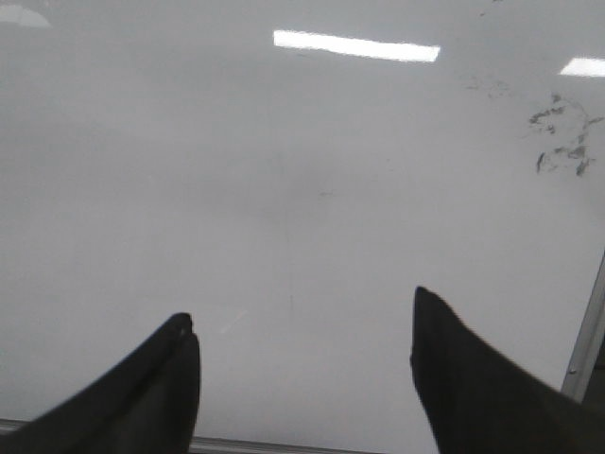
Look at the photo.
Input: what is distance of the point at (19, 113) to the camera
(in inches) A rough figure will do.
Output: 14 inches
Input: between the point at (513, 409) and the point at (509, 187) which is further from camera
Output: the point at (509, 187)
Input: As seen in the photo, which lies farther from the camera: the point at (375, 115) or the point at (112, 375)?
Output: the point at (375, 115)
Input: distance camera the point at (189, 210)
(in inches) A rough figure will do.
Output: 14 inches
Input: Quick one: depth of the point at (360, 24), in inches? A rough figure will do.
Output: 13 inches
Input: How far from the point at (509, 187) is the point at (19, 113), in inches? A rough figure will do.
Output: 14 inches
